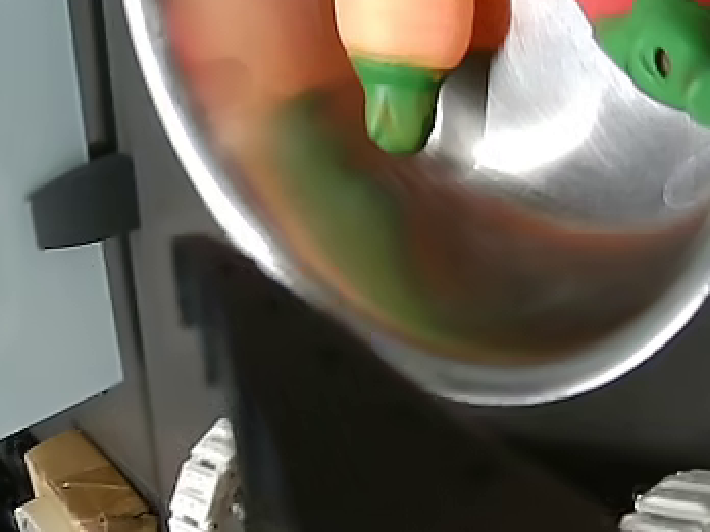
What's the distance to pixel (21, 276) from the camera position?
524mm
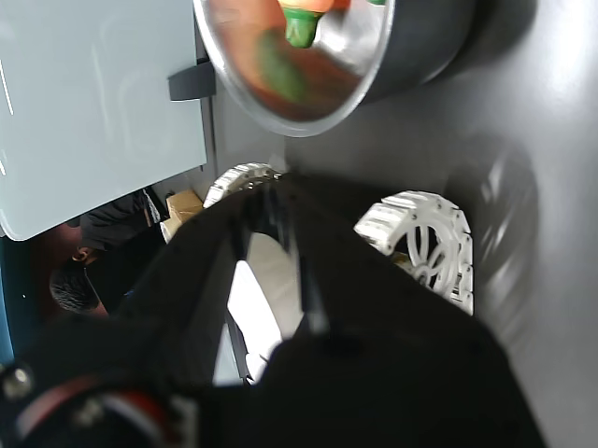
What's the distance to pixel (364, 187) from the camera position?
364mm
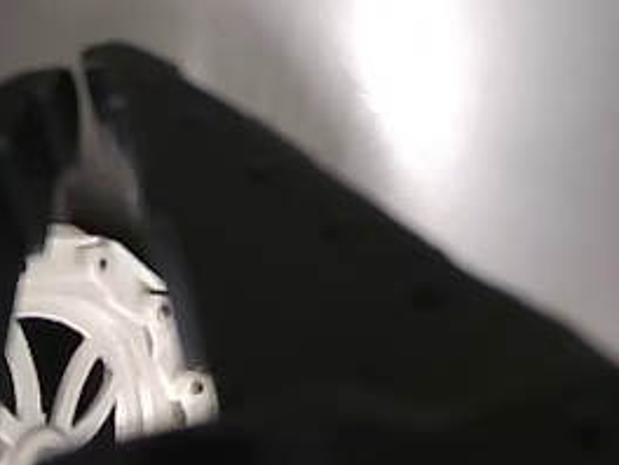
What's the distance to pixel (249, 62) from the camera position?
198mm
